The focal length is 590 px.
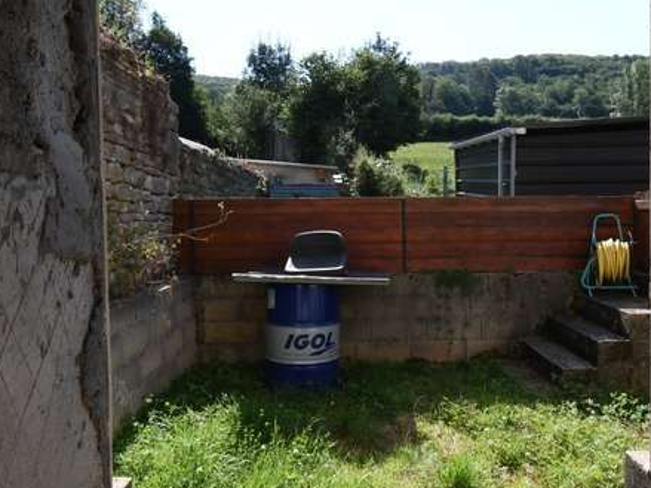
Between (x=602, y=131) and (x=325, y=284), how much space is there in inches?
292

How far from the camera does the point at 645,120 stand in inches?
369

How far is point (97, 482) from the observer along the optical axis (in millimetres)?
1768

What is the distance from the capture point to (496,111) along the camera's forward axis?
48.5 metres

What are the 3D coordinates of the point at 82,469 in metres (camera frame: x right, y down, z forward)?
(-0.64, 0.61, 1.68)

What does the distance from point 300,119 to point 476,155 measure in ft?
40.3

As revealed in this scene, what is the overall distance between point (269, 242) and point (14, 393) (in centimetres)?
438

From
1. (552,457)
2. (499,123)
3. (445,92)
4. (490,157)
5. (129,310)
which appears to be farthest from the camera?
(445,92)

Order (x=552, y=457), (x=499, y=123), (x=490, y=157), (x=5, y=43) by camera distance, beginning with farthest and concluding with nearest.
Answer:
(x=499, y=123)
(x=490, y=157)
(x=552, y=457)
(x=5, y=43)

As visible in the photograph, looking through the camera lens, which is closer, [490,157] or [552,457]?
[552,457]

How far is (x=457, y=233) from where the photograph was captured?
18.6ft

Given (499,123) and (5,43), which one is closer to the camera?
(5,43)

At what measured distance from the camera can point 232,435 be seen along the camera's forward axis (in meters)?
3.94

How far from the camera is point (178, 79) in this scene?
27.6 m

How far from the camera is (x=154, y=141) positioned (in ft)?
17.2

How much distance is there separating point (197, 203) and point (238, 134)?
22010 mm

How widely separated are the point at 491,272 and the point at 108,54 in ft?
12.5

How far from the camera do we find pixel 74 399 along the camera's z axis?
1650 millimetres

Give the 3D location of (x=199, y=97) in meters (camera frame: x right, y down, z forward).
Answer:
(-5.68, -6.78, 28.05)

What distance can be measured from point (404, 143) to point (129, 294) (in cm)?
2270

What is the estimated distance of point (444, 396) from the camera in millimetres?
4738

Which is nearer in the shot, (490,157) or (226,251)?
(226,251)

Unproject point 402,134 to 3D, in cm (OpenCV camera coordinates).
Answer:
(348, -484, 2571)
